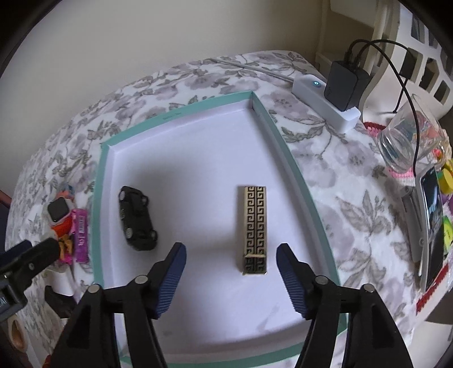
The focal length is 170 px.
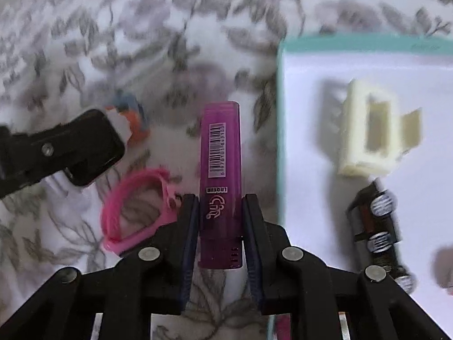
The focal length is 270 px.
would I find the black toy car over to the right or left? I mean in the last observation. right
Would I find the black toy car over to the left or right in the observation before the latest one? left
